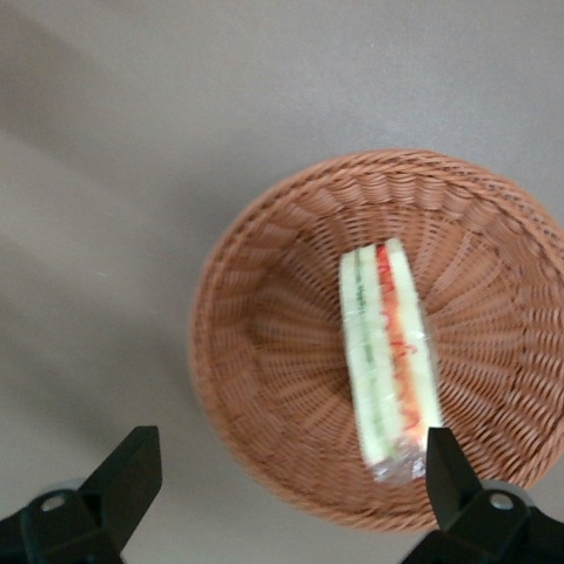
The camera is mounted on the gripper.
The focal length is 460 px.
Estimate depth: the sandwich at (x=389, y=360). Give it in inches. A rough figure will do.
Approx. 11 inches.

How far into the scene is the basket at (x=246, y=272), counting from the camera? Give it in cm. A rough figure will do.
Approx. 35 centimeters.

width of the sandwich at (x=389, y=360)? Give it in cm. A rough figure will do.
Approx. 5 centimeters.

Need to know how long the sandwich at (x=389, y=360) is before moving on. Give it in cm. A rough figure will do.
Approx. 16 centimeters.

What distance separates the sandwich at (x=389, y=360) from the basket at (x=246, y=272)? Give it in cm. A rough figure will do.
Approx. 13 centimeters.

